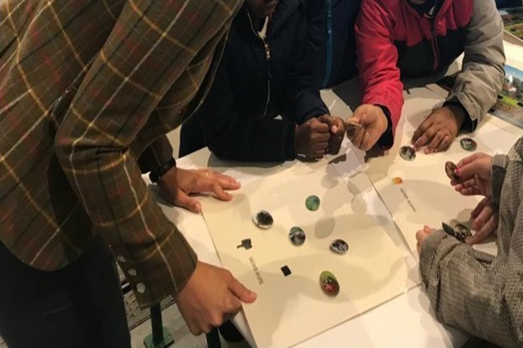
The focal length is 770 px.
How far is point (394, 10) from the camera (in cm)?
209.0
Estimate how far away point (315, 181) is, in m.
1.87
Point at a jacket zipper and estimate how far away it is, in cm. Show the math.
Pixel: (266, 59)
Endpoints: (265, 18), (266, 115)
Size in pixels = sqrt((266 - 265)**2 + (115 - 18)**2) = 97 px
Actual size ~ 25.0 cm
Distance from the camera = focal length * actual size / size in pixels = 770 * 25.0 / 97 = 198.5 cm
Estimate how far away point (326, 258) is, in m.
1.69
